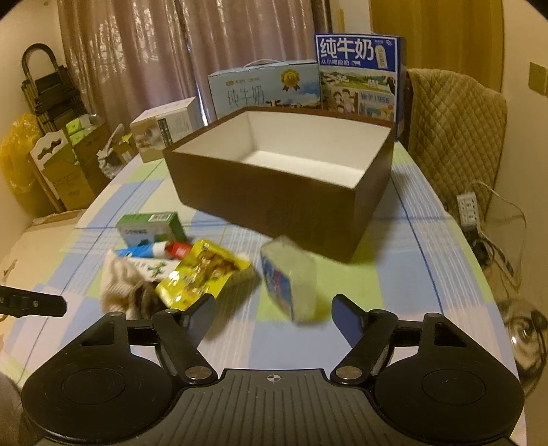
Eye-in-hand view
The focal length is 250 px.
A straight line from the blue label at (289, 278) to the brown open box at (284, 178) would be 12.2 cm long.
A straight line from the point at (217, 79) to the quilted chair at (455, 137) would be 71.6 cm long.
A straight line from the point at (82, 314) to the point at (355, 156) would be 55.5 cm long.
